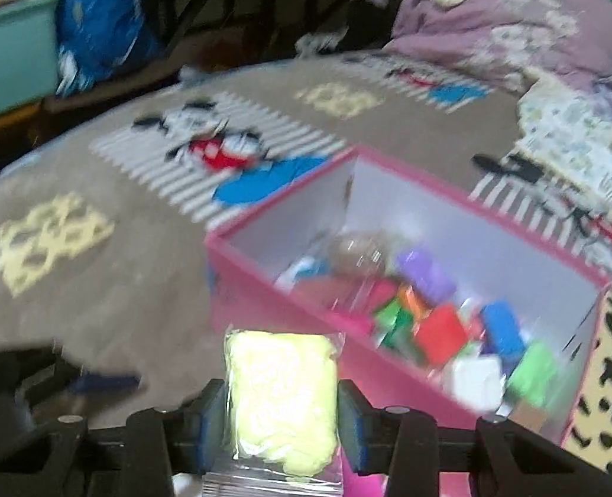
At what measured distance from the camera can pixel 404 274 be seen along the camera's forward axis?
1.236ft

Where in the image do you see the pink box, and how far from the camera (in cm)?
[272, 292], 28.8 cm

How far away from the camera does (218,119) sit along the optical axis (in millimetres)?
716

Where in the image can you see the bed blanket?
[100,286]

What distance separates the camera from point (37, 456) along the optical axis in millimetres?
67

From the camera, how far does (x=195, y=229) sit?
48.6cm

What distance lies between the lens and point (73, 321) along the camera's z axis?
0.371 metres

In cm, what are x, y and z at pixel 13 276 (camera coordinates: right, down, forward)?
(-31.9, 2.5, 40.5)

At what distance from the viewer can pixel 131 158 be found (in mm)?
601

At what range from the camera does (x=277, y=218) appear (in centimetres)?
38.3

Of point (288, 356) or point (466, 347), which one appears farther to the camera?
point (466, 347)

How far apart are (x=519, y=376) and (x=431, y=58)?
1.024m

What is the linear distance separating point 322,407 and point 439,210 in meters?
0.323

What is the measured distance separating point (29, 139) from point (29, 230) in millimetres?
812

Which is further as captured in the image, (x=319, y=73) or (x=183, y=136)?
(x=319, y=73)

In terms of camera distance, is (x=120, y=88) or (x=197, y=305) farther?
(x=120, y=88)

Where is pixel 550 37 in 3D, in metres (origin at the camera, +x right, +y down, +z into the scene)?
(0.657, -0.577, 0.947)

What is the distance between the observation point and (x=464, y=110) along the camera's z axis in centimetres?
86.5

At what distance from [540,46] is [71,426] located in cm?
125.5
